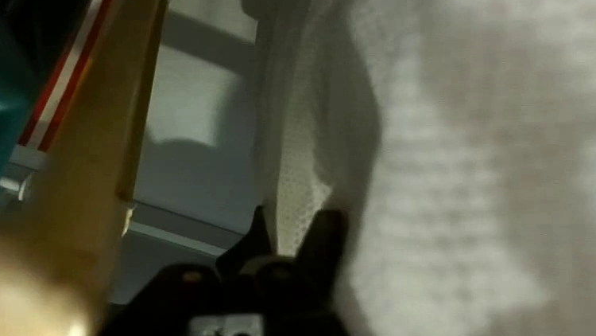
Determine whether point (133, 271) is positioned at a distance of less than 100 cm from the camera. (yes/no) yes
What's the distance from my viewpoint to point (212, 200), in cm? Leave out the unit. 57.2
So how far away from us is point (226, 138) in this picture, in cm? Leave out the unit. 54.8
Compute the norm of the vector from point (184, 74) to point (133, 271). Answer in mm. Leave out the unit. 197
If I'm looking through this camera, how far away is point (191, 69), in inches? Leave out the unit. 20.3
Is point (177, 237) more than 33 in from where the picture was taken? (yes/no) no
